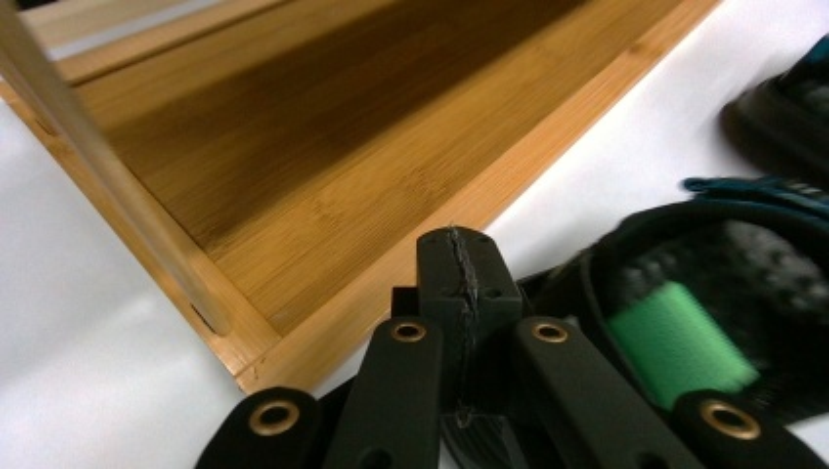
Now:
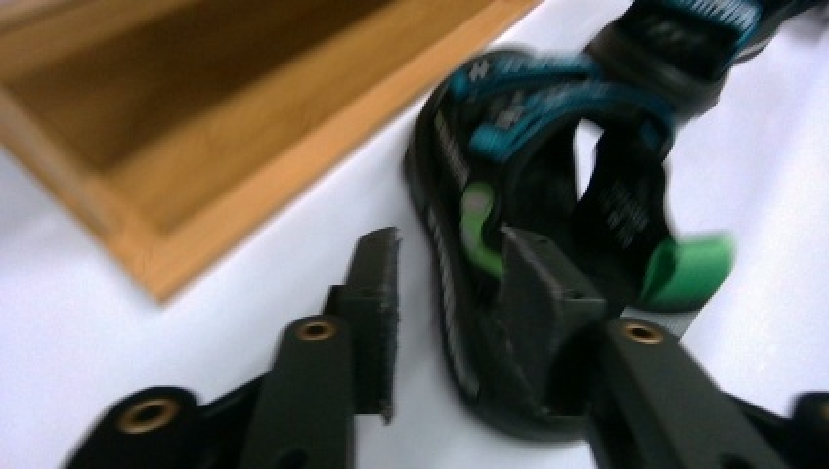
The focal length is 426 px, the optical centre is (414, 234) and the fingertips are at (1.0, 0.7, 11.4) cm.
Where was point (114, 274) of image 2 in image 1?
[221, 384]
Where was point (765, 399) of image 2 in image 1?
out of view
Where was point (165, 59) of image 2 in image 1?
[269, 112]
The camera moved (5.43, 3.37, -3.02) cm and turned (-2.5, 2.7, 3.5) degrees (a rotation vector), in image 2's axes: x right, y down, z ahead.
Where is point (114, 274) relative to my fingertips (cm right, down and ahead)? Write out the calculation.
Same point in image 1: (221, 384)
Lens distortion: small
With the camera's turn undone = (221, 384) rotated by (2.5, -2.7, -3.5) degrees = (209, 379)
Parallax in y = 379 - 274 = 105 px
Pixels from centre = 379 - 234 = 145 px
Depth = (focal length × move down - pixels from centre × move ahead) / parallax = (426 × 3.37 - 145 × (-3.02)) / 105 = (1435.62 - (-437.9)) / 105 = 1873.52 / 105 = 17.8 cm
Right of the camera ≈ -12.7 cm
Down from the camera ≈ 1.7 cm
From the fingertips = (right, down, depth) - fingertips = (-12.7, 1.7, 17.8) - (1.0, 0.7, 11.4) = (-13.7, 1.0, 6.4) cm
Is that point where the fingertips would close? no
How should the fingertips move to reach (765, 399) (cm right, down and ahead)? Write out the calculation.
Same point in image 1: out of view, so can't triangulate
Depth by eye ≈ 18.1 cm
Right of the camera ≈ 15.1 cm
Down from the camera ≈ 7.1 cm
From the fingertips = (right, down, depth) - fingertips = (15.1, 7.1, 18.1) - (1.0, 0.7, 11.4) = (14.1, 6.4, 6.7) cm
Is that point where the fingertips would close? no
